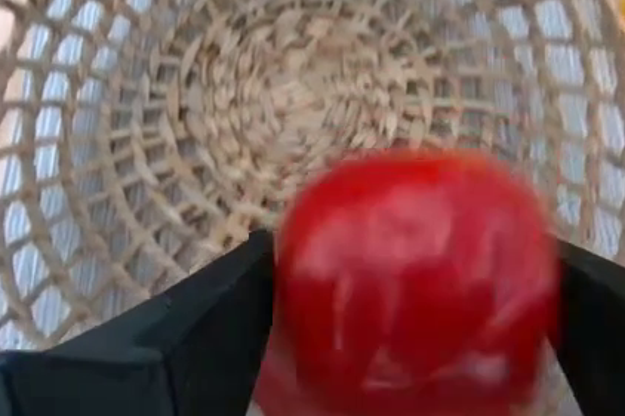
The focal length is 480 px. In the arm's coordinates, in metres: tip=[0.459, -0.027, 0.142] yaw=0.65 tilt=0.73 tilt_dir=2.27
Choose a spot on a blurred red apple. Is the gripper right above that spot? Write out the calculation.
Blurred red apple: pixel (410, 286)
Where the gripper would land: (410, 249)
Gap right in the picture ≈ -0.001 m
Gap up in the picture ≈ -0.012 m
Picture right, in the arm's axes = (cos(yaw), sin(yaw)) = (cos(0.65), sin(0.65)) = (0.796, 0.605)
Picture up, in the arm's axes = (-sin(yaw), cos(yaw)) = (-0.605, 0.796)
Move = gap right × picture right + gap up × picture up = -0.001 × (0.796, 0.605) + (-0.012) × (-0.605, 0.796) = (0.006, -0.010) m
Target = tip + move = (0.459, -0.027) + (0.006, -0.010) = (0.465, -0.037) m
Length of the move = √(0.006² + (-0.010)²) = 0.012 m
Lined up (within 0.02 m)? 0.012 < 0.02, so yes
